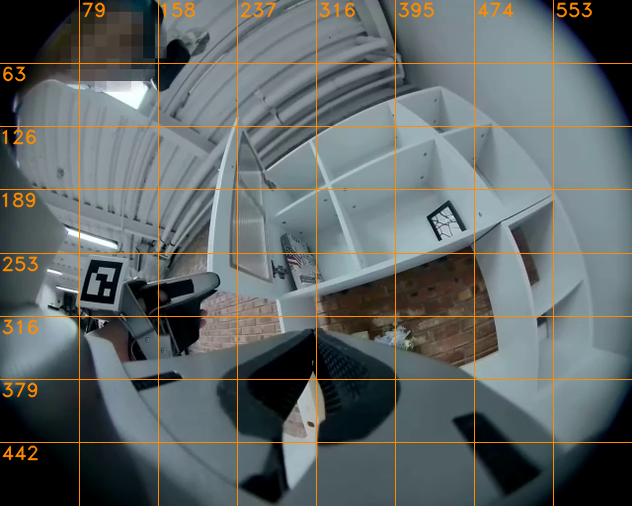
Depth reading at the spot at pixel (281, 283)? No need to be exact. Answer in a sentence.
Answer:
The photo places the spot at pixel (281, 283) at a depth of 51 cm.
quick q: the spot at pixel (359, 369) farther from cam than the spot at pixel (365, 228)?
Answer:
No
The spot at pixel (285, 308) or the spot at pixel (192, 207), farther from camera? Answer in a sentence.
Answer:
Out of the spot at pixel (285, 308) and the spot at pixel (192, 207), the one further from the camera is the spot at pixel (192, 207).
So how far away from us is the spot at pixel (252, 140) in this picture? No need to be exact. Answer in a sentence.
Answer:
As far as I can tell, the spot at pixel (252, 140) is 99 cm from the camera.
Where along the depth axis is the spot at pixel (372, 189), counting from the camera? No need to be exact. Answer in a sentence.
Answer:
The distance between the lens and the spot at pixel (372, 189) is 53 cm.
